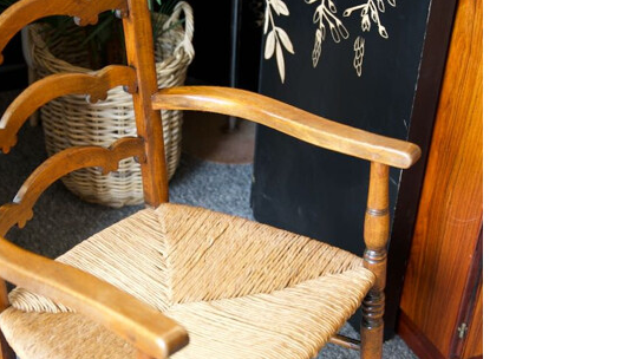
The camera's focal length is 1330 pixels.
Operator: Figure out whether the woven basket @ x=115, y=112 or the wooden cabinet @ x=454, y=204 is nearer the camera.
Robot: wooden cabinet
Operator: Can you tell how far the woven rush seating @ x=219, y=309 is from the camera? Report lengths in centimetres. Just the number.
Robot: 202.4
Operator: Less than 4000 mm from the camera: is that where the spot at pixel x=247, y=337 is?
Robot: yes
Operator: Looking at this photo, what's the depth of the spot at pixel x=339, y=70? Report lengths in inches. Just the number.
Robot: 97.1
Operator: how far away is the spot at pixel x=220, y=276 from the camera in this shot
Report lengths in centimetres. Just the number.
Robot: 208.8
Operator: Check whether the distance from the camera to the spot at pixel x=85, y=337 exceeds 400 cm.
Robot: no
